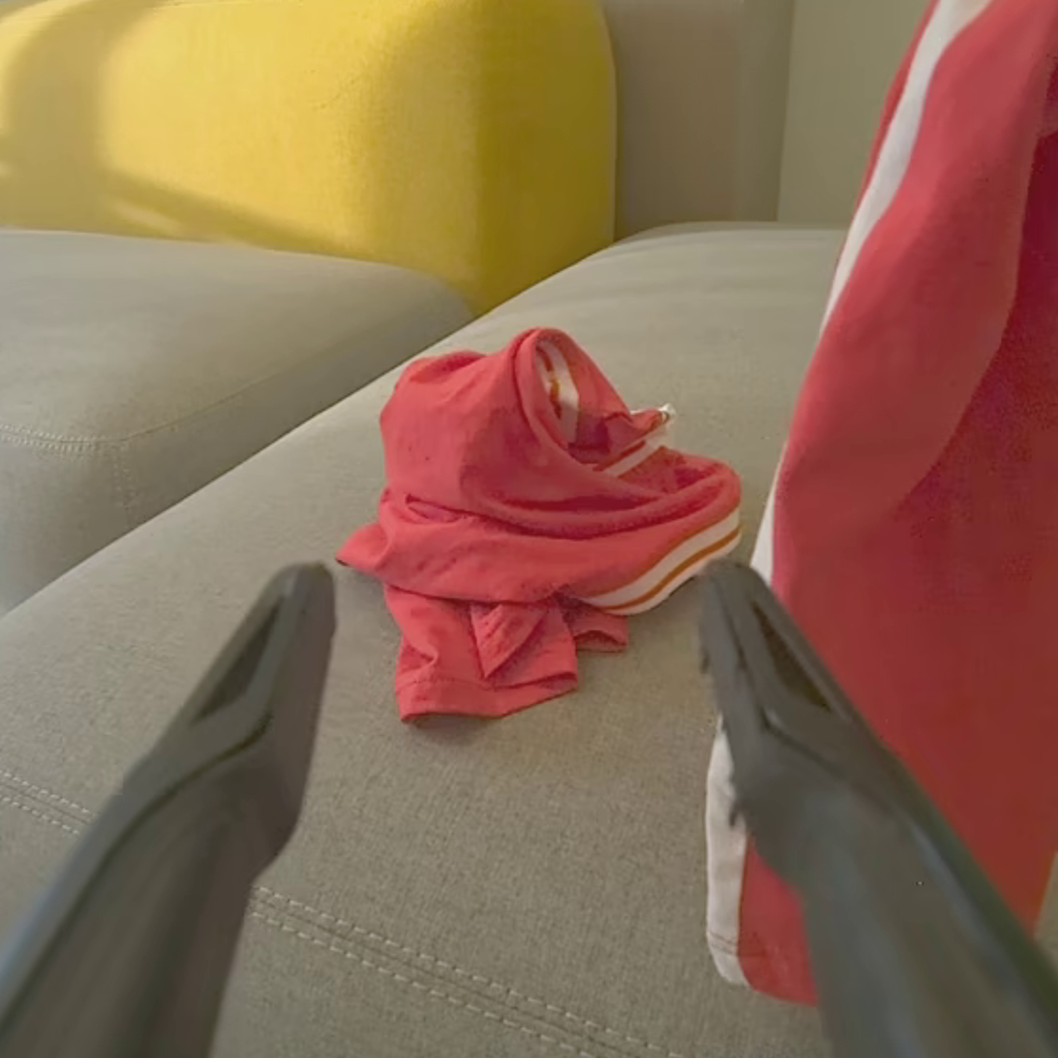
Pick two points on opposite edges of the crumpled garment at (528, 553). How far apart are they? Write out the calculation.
Physical size ≈ 14.5 cm
Edge pixels: (388, 400), (617, 649)
Size in pixels = √((617 - 388)² + (649 - 400)²) = 338 px
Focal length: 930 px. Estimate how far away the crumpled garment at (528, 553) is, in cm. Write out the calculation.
Distance from the camera = focal length · physical size / size in pixels = 930 · 14.5 / 338 = 39.9 cm
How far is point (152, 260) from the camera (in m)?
1.089
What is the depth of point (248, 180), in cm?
122.4
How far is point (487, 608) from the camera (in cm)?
38.5
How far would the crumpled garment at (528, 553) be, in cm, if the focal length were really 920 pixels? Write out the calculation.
Distance from the camera = focal length · physical size / size in pixels = 920 · 14.5 / 338 = 39.5 cm
